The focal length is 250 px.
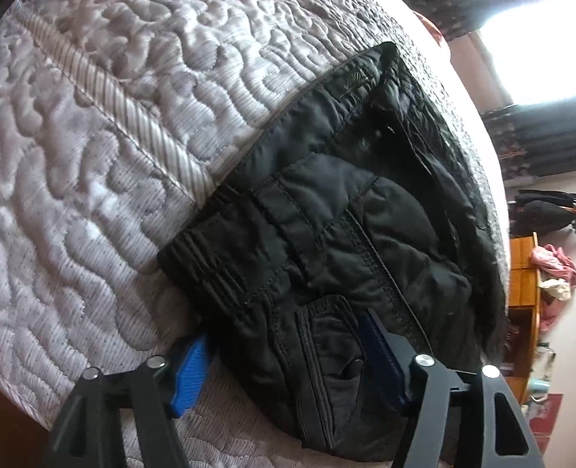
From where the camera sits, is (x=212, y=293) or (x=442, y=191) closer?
(x=212, y=293)

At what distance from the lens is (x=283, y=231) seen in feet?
0.307

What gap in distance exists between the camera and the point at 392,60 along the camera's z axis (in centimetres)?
17.2

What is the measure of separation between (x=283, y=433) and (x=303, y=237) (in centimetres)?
10.2

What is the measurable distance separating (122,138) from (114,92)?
0.025 metres

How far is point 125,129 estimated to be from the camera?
7.5 centimetres

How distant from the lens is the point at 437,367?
0.059 m

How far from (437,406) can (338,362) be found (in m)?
0.058

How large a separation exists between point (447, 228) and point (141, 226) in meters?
0.198

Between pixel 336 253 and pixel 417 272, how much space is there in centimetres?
6.5

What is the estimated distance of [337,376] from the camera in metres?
0.096

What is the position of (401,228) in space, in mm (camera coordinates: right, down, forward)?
(66, -4, 133)

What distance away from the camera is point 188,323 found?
8.6 cm

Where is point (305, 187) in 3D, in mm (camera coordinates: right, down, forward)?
(7, -20, 101)

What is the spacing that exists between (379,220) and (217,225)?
85mm

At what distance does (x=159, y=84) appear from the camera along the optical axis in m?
0.082

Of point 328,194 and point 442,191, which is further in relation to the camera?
point 442,191

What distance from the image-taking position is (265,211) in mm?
92

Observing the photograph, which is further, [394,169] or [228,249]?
[394,169]

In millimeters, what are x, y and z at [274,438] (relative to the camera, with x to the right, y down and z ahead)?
(-8, 104, 94)

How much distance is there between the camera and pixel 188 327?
0.085 m
